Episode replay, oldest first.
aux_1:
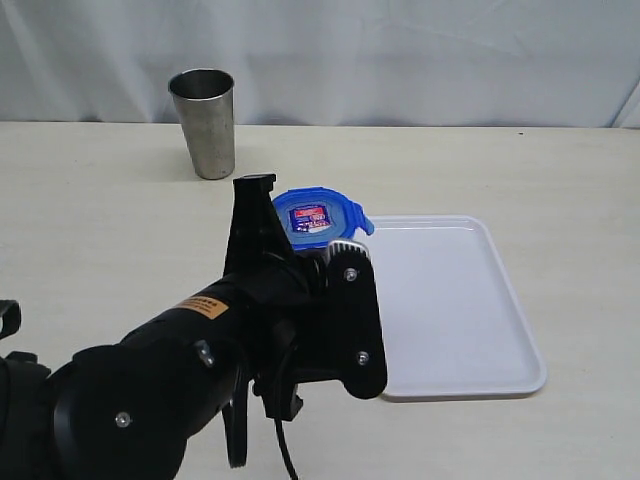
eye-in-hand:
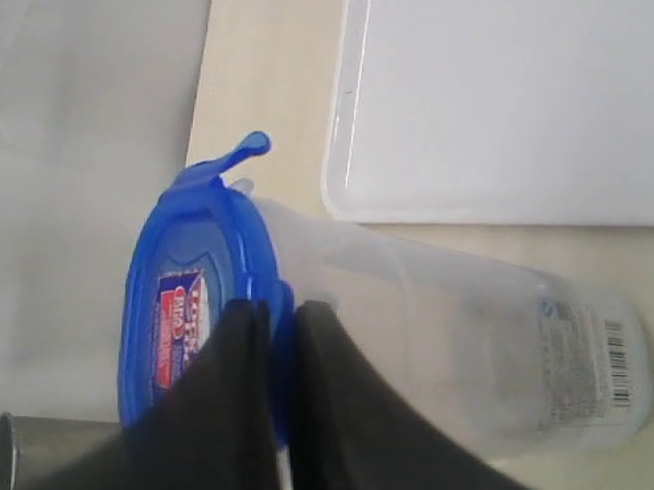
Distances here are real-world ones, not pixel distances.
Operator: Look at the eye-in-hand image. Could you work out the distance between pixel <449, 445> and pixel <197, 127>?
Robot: 57.4 centimetres
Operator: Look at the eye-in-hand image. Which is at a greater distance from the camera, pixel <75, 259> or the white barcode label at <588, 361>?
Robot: pixel <75, 259>
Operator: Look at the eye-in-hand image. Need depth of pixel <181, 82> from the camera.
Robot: 62.0 centimetres
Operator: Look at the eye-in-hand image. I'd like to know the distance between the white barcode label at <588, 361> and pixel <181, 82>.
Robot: 49.5 centimetres
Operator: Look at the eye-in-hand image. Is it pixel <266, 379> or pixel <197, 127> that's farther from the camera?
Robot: pixel <197, 127>
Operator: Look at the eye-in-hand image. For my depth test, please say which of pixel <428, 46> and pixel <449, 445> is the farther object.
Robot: pixel <428, 46>
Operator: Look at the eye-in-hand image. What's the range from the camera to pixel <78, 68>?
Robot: 56.4 centimetres
